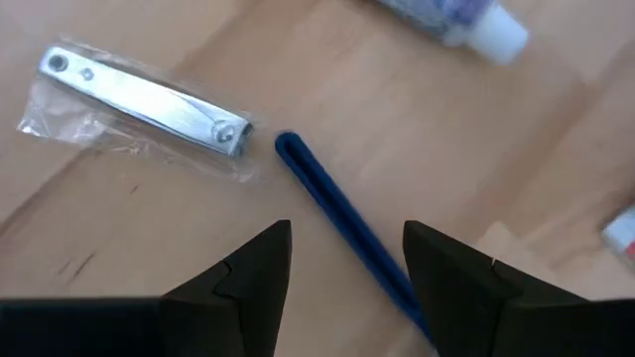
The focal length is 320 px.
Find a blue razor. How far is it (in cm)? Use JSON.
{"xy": [341, 228], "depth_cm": 12.3}
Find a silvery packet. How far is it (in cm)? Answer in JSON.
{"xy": [144, 102], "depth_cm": 11.4}
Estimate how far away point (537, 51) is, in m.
0.14
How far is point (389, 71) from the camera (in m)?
0.14
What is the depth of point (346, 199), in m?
0.12
